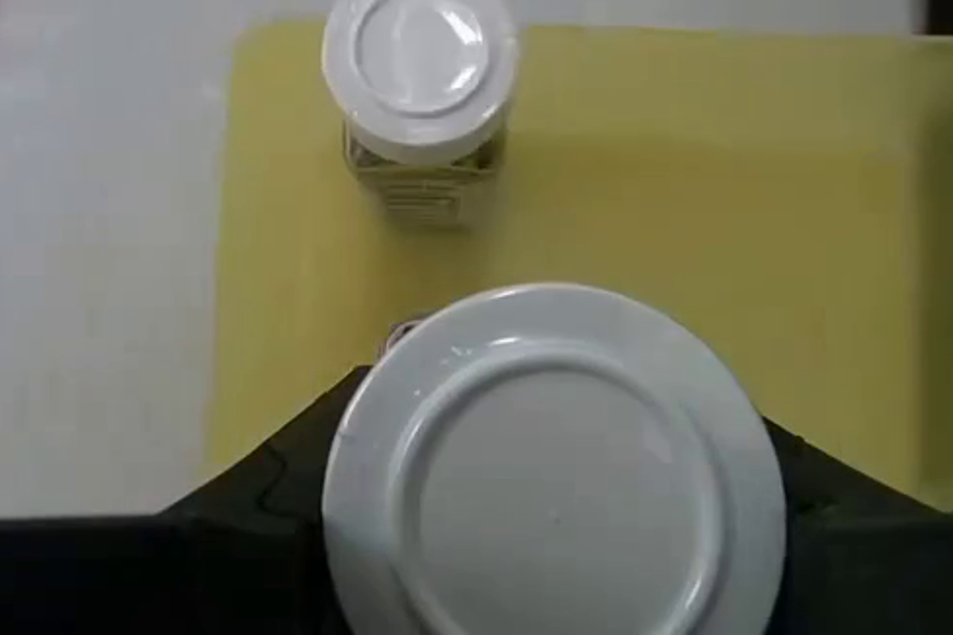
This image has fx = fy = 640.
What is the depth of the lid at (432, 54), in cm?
14.8
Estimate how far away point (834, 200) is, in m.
0.264
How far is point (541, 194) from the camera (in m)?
0.259
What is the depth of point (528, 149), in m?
0.261
